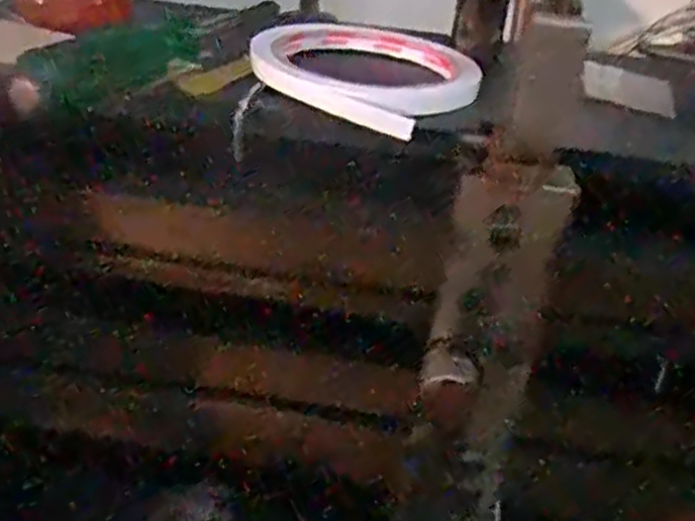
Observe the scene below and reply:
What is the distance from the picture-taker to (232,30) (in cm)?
38.3

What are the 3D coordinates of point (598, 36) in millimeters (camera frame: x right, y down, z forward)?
(239, -213, 708)

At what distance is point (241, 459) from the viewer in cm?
38.8

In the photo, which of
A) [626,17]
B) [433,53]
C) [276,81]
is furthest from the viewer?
[626,17]

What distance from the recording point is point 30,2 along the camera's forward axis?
0.355 meters

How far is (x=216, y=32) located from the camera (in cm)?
38.1

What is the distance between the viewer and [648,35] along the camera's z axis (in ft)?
1.552

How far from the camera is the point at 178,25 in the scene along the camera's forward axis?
1.241 ft

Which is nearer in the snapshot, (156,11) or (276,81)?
(276,81)

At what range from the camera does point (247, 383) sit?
39.2 centimetres

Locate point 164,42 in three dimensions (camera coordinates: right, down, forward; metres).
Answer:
(-0.093, -0.110, 0.374)

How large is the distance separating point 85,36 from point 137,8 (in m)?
0.031

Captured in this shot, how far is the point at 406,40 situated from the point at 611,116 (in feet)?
0.335

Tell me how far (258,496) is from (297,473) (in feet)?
0.077

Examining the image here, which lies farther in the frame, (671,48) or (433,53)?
(671,48)

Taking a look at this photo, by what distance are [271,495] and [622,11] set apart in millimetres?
538

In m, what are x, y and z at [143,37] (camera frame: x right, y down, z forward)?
(-0.102, -0.111, 0.370)

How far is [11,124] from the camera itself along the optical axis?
35.4cm

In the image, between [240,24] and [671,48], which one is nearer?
[240,24]

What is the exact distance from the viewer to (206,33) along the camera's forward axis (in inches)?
14.96

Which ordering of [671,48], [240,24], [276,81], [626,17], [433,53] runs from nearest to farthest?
[276,81] → [433,53] → [240,24] → [671,48] → [626,17]

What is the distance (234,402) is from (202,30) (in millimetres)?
193

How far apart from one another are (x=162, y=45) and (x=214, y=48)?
0.026 meters
